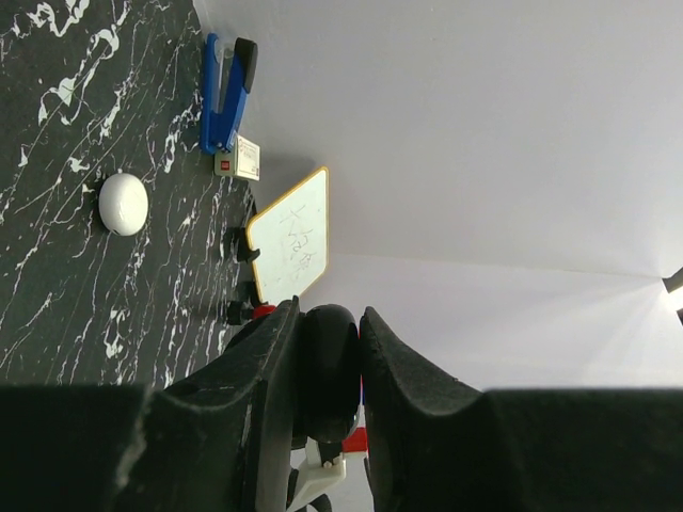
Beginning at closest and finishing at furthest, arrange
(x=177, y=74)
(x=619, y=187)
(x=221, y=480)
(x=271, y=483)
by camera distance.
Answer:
(x=221, y=480) → (x=271, y=483) → (x=177, y=74) → (x=619, y=187)

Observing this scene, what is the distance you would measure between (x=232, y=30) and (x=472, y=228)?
61.0cm

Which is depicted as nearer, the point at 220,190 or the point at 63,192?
the point at 63,192

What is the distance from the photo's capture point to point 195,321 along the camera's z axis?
0.536 meters

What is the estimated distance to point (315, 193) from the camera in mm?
782

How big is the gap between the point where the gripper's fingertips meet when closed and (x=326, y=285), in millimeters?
856

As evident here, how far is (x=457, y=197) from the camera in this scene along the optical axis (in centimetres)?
81.4

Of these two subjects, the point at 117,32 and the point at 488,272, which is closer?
the point at 117,32

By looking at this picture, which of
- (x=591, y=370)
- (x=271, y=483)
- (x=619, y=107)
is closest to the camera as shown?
(x=271, y=483)

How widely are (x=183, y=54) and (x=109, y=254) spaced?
249mm

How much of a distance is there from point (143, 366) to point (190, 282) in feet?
0.437

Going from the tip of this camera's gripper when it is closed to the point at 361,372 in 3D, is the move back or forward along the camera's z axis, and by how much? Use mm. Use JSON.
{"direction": "back", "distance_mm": 25}

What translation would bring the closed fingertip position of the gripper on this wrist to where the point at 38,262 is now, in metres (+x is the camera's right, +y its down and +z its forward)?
(-0.183, -0.016, 0.110)

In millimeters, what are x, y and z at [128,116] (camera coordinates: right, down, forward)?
(-175, -121, 353)

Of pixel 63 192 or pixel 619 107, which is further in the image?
pixel 619 107

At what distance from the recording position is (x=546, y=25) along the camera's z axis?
501 millimetres

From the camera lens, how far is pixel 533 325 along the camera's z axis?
947mm

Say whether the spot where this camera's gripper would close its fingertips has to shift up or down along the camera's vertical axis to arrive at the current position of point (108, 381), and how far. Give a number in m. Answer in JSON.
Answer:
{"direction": "down", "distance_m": 0.082}

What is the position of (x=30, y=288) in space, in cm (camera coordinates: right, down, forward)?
(-18.6, 1.8, 25.3)

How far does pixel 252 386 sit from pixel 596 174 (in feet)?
2.674

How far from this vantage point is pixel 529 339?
3.055 ft

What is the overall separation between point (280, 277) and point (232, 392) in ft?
2.462

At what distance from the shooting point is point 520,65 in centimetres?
55.2

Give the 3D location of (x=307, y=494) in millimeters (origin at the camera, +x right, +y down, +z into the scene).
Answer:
(-18, 163, 287)

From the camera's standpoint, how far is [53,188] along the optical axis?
0.880ft

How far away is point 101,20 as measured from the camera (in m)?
0.307

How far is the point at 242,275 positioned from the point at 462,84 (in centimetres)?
47.7
